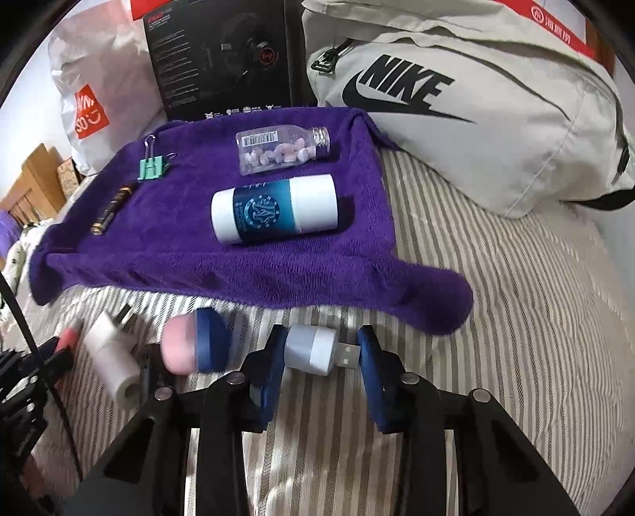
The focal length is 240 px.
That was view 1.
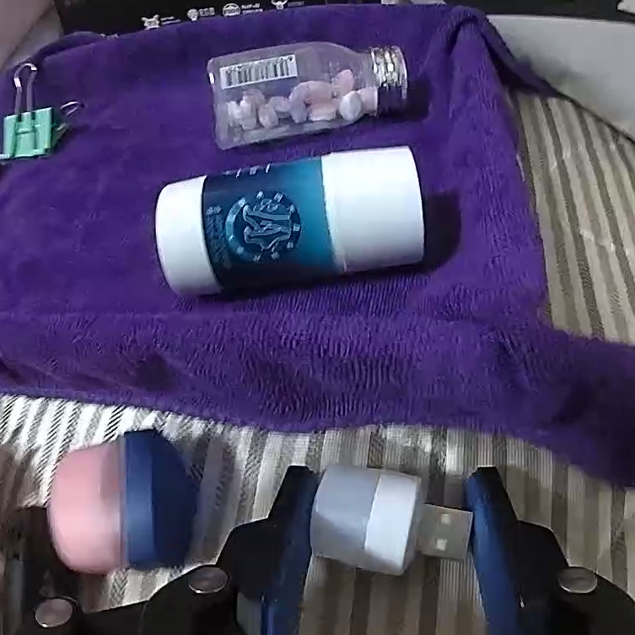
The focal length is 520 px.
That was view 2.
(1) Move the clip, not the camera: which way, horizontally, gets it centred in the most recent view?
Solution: Right.
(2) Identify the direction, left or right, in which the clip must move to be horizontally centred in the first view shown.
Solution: Right.
